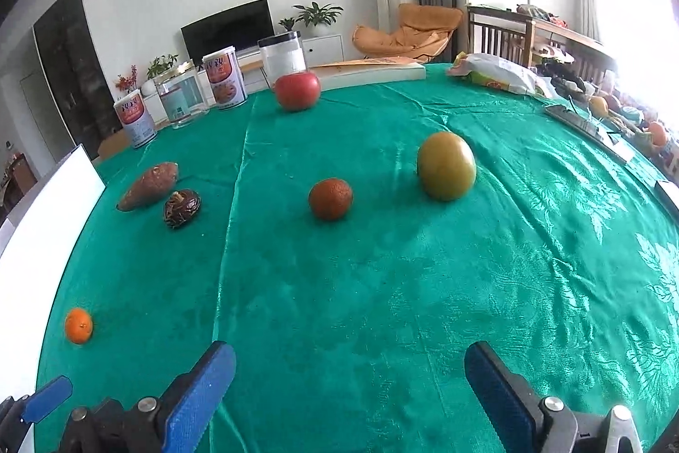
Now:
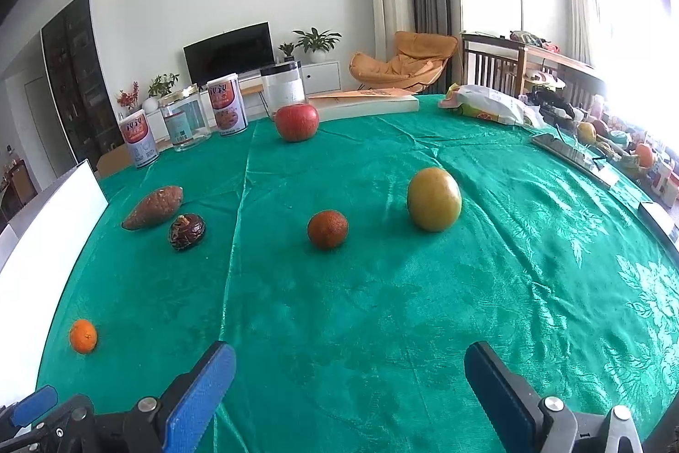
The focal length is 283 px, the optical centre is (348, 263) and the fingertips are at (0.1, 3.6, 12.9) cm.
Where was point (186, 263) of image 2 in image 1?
[182, 242]
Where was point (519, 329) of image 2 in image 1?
[541, 309]
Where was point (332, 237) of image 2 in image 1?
[335, 207]
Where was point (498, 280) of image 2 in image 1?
[517, 254]
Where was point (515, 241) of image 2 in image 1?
[533, 214]
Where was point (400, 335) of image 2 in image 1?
[412, 316]
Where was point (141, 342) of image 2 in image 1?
[137, 328]
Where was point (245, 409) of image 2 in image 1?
[243, 399]
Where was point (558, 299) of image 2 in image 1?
[580, 277]
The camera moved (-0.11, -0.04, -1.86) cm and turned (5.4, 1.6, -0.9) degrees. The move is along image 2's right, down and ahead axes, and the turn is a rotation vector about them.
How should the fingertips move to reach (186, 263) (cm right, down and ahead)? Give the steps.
In image 1: (182, 242)
Lens distortion: too large to triangulate
Depth by eye ~ 23.4 cm
Right of the camera ~ -15.1 cm
Down from the camera ~ 0.1 cm
Offset = (right, down, depth) - fingertips = (-15.1, 0.1, 23.4) - (0.1, 3.6, 12.9) = (-15.2, -3.5, 10.5) cm
Between the fingers? no
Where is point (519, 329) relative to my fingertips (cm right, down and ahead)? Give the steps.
In image 1: (541, 309)
Lens distortion: too large to triangulate
Depth by eye ~ 16.0 cm
Right of the camera ~ 11.4 cm
Down from the camera ~ 4.4 cm
Offset = (right, down, depth) - fingertips = (11.4, 4.4, 16.0) - (0.1, 3.6, 12.9) = (11.3, 0.8, 3.1) cm
Between the fingers? no
